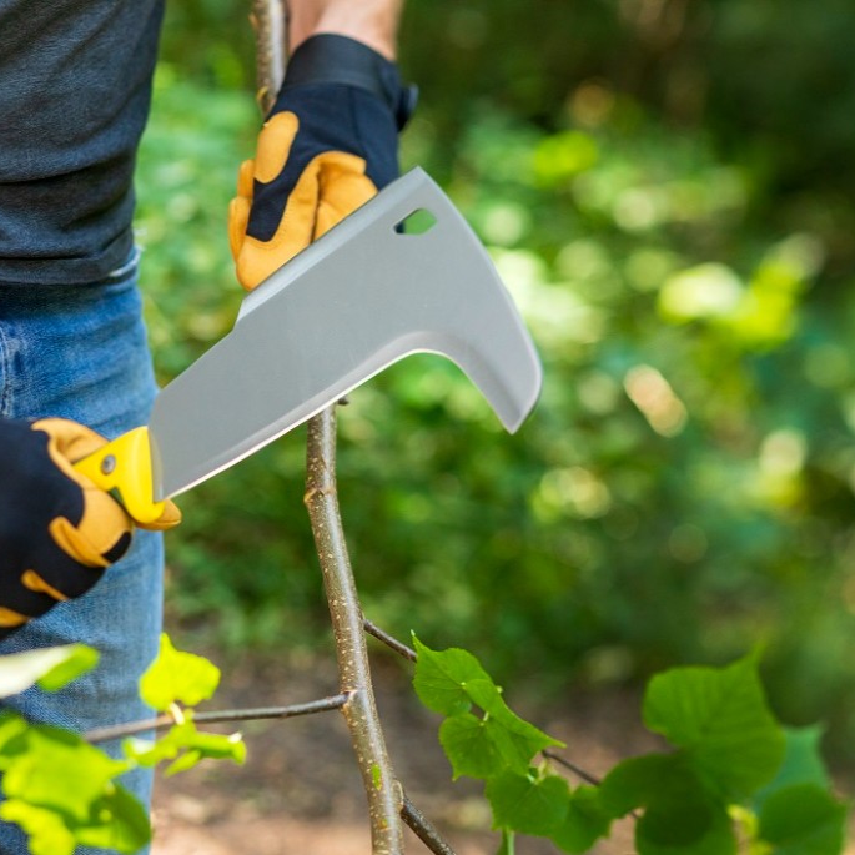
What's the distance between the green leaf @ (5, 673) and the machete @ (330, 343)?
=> Approx. 0.358 m.
